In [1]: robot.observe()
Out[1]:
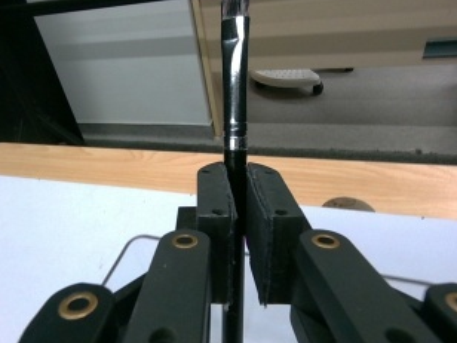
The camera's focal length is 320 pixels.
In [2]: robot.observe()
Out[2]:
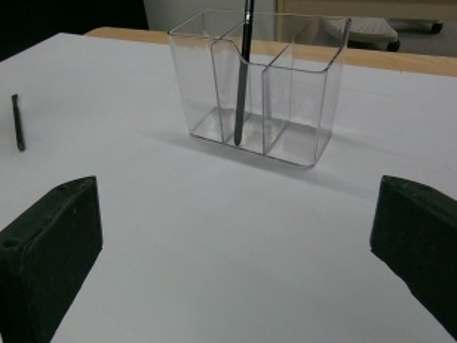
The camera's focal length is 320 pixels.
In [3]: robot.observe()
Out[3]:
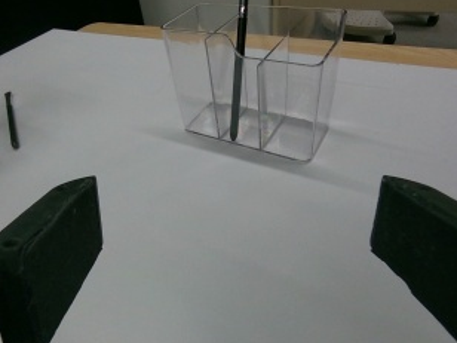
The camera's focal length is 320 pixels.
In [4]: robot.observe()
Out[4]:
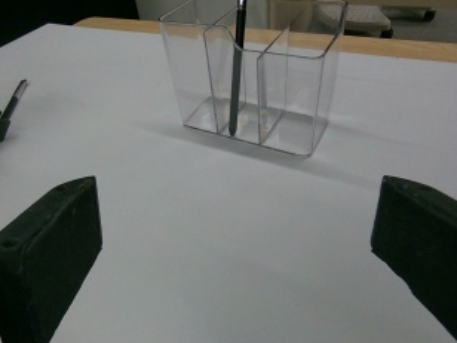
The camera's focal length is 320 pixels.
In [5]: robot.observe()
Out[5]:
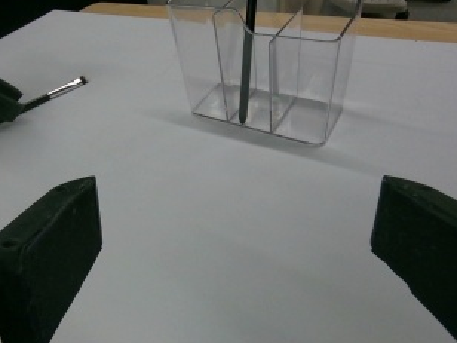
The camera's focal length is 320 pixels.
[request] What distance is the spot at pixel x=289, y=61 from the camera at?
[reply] Approx. 21.6 cm
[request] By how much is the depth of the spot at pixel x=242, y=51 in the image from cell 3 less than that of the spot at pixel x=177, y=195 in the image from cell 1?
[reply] 5.7 cm
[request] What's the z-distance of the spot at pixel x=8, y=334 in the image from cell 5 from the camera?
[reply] Approx. 6.0 cm
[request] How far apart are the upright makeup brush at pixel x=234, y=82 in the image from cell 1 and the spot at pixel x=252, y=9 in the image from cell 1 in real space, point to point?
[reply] Approx. 123.1 cm
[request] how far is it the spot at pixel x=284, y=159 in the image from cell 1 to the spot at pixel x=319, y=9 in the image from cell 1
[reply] Approx. 95.7 cm
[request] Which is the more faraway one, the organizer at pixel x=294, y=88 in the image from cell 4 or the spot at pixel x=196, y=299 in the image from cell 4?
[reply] The organizer at pixel x=294, y=88 in the image from cell 4
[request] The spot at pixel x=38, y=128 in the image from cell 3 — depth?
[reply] Approx. 35.1 cm
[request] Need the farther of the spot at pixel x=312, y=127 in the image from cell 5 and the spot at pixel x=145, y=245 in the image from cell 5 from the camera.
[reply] The spot at pixel x=312, y=127 in the image from cell 5
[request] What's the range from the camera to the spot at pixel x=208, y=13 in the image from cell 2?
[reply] Approx. 28.3 cm
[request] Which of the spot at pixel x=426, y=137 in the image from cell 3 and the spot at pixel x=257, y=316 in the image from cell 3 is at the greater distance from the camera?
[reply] The spot at pixel x=426, y=137 in the image from cell 3
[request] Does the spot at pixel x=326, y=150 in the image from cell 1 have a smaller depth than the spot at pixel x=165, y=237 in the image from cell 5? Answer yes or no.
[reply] No
